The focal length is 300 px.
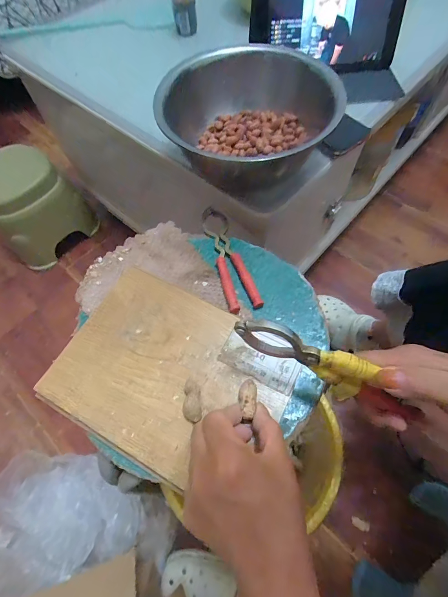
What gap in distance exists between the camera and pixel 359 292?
93.5 centimetres

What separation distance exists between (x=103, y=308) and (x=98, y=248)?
0.716 metres

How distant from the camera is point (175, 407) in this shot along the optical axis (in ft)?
0.946

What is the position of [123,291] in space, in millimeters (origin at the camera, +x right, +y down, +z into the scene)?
(-116, -8, 346)

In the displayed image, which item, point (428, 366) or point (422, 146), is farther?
point (422, 146)

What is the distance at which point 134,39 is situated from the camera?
70.5 cm

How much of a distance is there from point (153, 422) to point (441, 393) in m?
0.237

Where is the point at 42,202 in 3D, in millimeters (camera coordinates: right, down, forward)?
(-520, -275, 857)

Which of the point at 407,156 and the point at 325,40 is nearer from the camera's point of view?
the point at 325,40

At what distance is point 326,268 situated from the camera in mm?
907

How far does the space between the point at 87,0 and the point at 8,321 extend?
1276mm

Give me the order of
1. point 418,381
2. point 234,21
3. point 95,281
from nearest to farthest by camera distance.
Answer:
point 418,381 < point 95,281 < point 234,21

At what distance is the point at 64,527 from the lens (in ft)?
1.638

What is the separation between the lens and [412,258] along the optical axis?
3.196 ft

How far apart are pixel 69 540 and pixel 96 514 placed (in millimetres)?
50

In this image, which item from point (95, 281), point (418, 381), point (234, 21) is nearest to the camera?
point (418, 381)

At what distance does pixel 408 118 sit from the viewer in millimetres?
813

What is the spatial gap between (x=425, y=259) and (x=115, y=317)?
3.352ft

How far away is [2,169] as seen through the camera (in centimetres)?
77.7

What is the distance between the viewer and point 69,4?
1156mm

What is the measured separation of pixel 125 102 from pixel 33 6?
0.733 m

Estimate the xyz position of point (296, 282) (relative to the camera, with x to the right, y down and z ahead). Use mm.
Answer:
(86, -19, 355)

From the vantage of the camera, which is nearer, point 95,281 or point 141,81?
point 95,281
